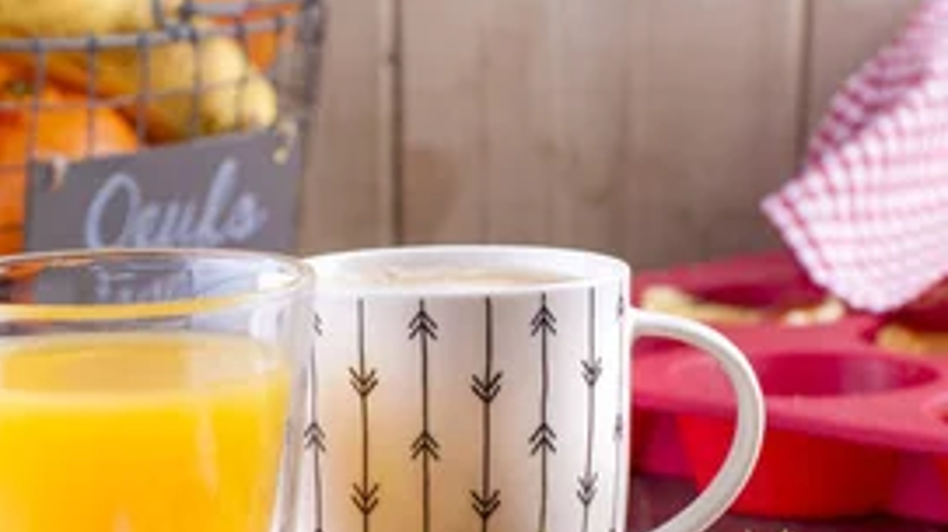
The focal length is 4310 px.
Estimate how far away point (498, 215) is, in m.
1.695
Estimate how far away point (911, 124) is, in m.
1.509
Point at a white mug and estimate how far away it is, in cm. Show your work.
Location: (484, 418)
Opposite edges: (306, 442), (757, 379)
Size in pixels = sqrt((757 - 306)**2 + (442 - 379)**2) = 455 px
Physical size ~ 11.6 cm
Distance from the camera = focal length * physical size / size in pixels = 4310 * 11.6 / 455 = 109.9 cm
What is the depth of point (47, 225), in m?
1.411
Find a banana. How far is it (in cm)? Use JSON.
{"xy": [50, 8], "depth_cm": 143.1}
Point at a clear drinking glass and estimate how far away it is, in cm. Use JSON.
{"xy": [110, 453], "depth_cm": 101.8}
